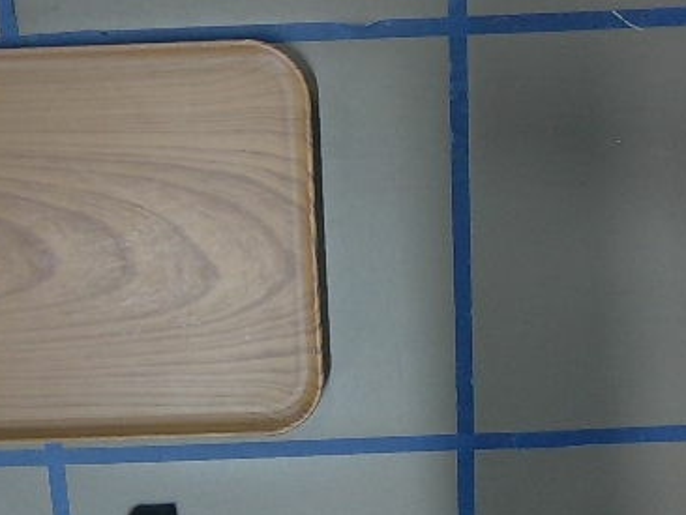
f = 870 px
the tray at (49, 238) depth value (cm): 49.6
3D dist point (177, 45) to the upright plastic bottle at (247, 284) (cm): Upright plastic bottle not found.
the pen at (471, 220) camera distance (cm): Can't see any pen.
